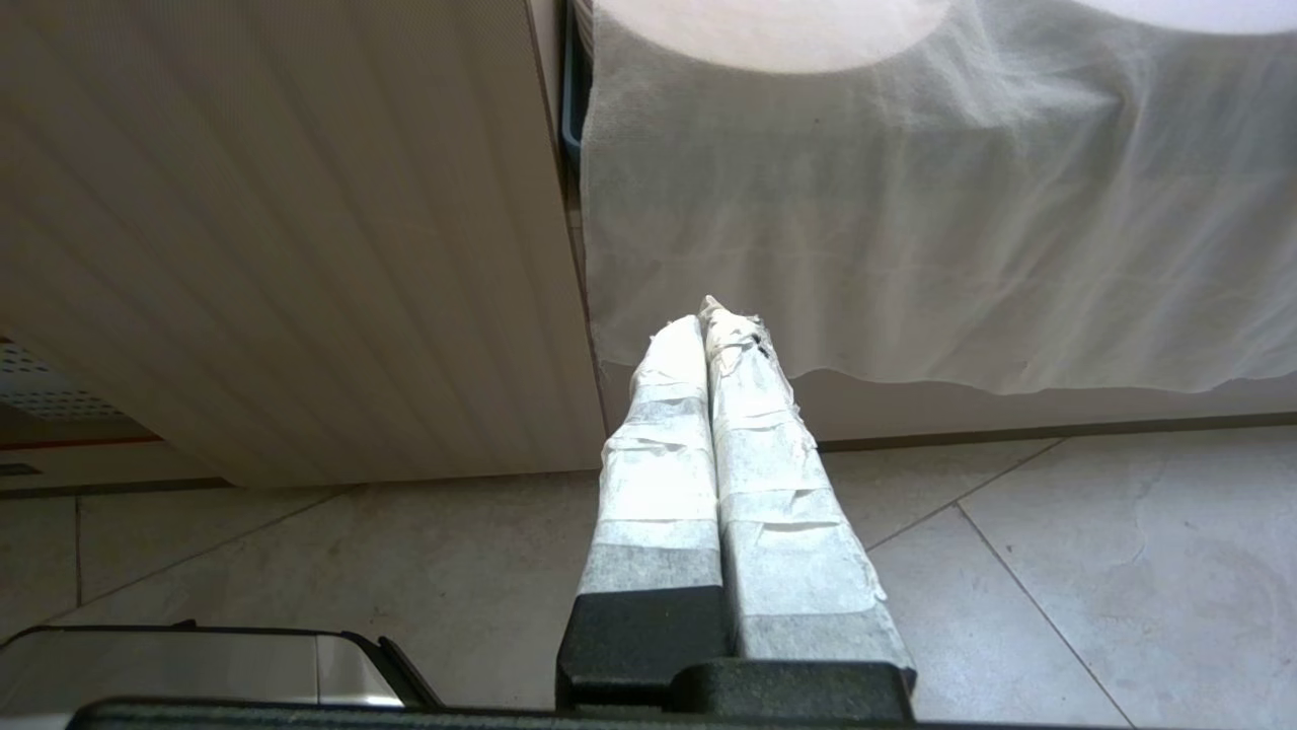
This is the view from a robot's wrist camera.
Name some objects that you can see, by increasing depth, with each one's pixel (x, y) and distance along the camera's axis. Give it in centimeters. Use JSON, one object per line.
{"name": "dark blue tray", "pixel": [578, 77], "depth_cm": 38.8}
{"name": "beige ribbed cabinet", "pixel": [291, 241], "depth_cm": 39.3}
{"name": "white cloth", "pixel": [993, 196], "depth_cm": 40.1}
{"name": "white perforated basket", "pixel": [28, 384], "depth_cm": 62.8}

